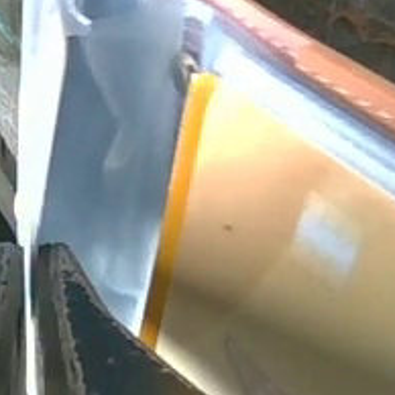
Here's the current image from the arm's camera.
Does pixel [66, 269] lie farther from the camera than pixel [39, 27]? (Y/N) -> N
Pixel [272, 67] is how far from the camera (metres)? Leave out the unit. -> 0.119
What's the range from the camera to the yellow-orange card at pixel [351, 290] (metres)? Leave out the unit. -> 0.109
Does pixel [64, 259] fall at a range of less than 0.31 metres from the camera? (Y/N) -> Y
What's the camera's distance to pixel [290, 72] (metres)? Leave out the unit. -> 0.118
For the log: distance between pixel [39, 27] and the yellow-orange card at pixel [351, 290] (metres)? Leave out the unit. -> 0.071
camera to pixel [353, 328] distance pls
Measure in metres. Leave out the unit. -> 0.110
